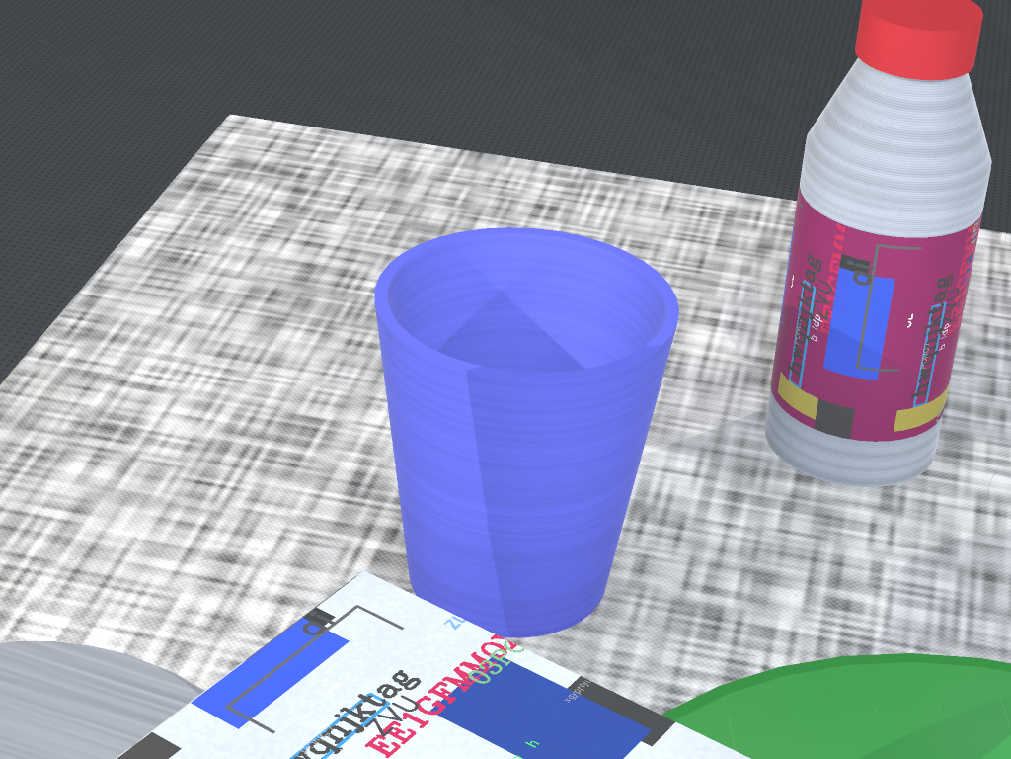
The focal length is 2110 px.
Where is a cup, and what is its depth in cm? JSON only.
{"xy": [518, 442], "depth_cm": 47.0}
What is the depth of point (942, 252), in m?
0.538
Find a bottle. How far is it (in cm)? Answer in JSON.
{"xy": [882, 251], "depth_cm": 53.6}
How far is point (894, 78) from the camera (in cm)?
52.4
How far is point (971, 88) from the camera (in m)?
0.533
